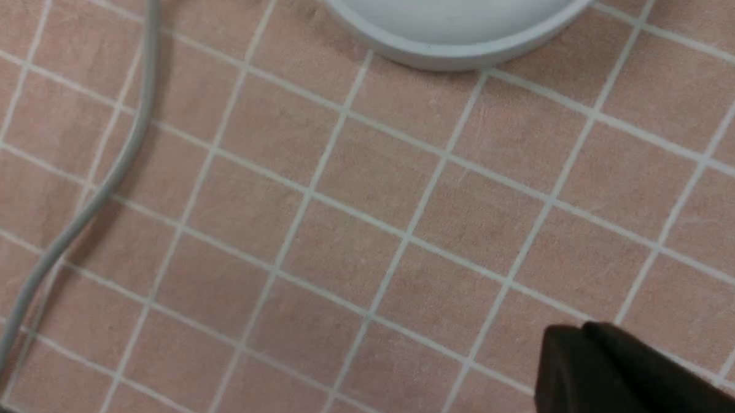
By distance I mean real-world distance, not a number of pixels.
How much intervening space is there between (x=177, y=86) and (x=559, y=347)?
0.681 feet

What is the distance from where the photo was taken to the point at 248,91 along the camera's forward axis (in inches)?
9.58

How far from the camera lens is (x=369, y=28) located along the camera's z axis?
0.687 ft

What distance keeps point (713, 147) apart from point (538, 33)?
9.0cm

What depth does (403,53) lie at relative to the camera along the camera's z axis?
21.4cm

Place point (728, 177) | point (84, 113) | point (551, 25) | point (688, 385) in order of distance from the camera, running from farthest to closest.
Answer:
point (84, 113)
point (728, 177)
point (551, 25)
point (688, 385)

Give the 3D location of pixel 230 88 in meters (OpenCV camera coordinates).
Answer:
(-0.059, -0.051, 0.244)

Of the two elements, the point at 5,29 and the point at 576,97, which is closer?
the point at 576,97

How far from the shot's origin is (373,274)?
244mm

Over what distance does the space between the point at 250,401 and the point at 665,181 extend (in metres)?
0.203

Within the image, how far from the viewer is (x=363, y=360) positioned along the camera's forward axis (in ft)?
0.809

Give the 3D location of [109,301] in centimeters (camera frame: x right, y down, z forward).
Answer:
(-11.8, 4.3, 25.7)

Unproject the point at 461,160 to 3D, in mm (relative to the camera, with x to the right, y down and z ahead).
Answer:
(40, -19, 236)

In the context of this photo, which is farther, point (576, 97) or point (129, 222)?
point (129, 222)

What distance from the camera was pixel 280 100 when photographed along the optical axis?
0.795 feet

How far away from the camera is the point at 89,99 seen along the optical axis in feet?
0.827

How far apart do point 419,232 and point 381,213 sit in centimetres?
1.8

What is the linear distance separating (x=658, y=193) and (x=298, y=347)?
167mm

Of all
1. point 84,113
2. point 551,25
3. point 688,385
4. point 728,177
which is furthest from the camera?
point 84,113

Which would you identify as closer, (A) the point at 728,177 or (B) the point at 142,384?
(A) the point at 728,177

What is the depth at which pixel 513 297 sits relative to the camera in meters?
0.238

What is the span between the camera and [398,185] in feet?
0.788

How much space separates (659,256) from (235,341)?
0.613 ft
